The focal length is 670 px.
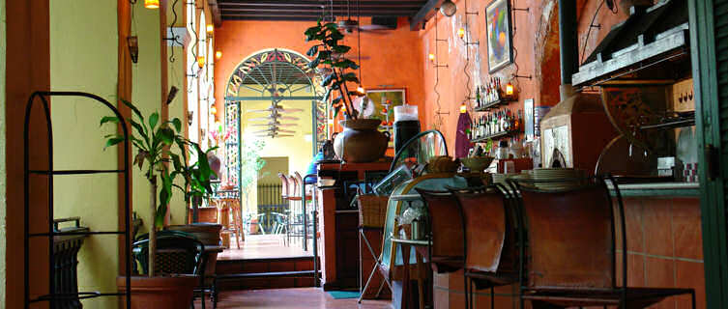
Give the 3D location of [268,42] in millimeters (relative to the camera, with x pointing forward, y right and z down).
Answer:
(14906, -2127, -2503)

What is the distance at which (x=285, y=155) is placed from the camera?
2080 cm

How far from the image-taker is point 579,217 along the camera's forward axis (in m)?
2.21

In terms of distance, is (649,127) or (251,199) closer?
(649,127)

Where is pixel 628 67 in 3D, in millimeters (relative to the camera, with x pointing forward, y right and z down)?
(3855, 1523, -503)

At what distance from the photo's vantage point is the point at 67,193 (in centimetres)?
426

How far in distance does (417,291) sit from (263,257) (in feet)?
12.1

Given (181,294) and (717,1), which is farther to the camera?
(181,294)

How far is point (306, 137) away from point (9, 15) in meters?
17.8

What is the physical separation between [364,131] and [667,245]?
3900mm

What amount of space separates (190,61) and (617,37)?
20.9 ft

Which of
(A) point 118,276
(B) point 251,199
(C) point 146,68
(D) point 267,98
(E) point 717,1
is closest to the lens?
(E) point 717,1

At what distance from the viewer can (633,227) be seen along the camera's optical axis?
2918 mm

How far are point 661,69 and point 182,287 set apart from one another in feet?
10.8

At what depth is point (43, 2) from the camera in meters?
3.25

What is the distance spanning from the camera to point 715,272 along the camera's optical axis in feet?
7.05

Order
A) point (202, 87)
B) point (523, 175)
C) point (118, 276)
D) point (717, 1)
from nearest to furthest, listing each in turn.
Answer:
point (717, 1), point (523, 175), point (118, 276), point (202, 87)

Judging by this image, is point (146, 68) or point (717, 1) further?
point (146, 68)

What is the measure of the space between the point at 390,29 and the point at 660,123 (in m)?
11.4

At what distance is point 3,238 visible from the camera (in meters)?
2.81

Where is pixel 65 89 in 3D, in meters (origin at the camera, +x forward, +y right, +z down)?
(4.28, -1.91, -0.42)

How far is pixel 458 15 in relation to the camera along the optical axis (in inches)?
506

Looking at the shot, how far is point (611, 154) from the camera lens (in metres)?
4.90
